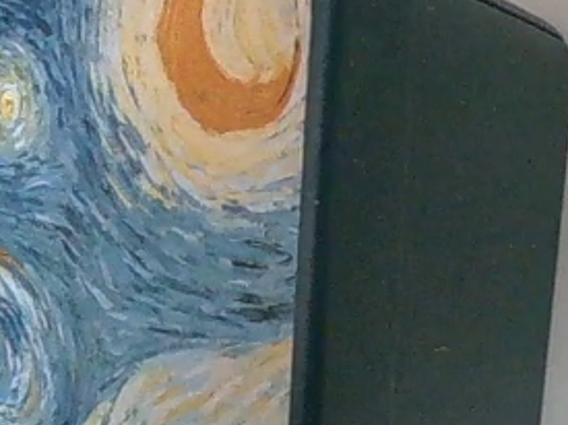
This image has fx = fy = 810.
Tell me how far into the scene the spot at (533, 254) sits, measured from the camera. The depth is 0.130 meters.
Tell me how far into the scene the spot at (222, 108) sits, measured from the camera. The depth is 0.087 meters.
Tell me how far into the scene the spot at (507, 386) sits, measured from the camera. The depth is 0.126 meters.
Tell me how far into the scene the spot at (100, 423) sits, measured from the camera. The depth is 0.101 meters.
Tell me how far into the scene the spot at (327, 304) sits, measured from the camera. The depth is 0.080 meters.
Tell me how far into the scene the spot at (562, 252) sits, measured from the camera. The depth is 0.138 meters.
